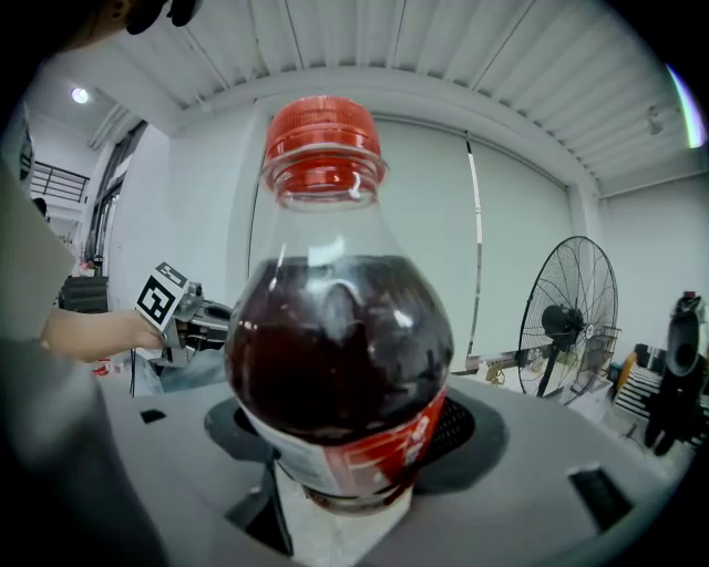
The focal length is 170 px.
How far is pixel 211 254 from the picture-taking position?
80.5cm

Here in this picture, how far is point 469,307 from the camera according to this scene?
1.092 metres

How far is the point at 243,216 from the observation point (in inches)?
37.38

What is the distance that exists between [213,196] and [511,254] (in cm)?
217.7

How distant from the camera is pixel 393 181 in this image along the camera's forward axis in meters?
1.041

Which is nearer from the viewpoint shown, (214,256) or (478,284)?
(214,256)

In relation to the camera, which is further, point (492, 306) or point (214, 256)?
point (492, 306)

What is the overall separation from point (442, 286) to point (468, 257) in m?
0.295

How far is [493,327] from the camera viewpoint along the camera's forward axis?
1101 mm

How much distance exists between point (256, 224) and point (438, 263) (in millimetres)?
1298

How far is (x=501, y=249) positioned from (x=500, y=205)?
1.226ft

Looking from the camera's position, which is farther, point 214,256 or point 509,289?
point 509,289

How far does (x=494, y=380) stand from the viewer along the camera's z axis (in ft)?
3.447

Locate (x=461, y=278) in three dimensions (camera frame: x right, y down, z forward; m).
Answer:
(0.754, -0.035, 1.080)

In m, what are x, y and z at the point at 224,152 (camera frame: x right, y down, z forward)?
(-0.834, -0.834, 0.731)

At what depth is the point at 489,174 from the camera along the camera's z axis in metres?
1.025

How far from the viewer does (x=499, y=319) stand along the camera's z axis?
1096 millimetres
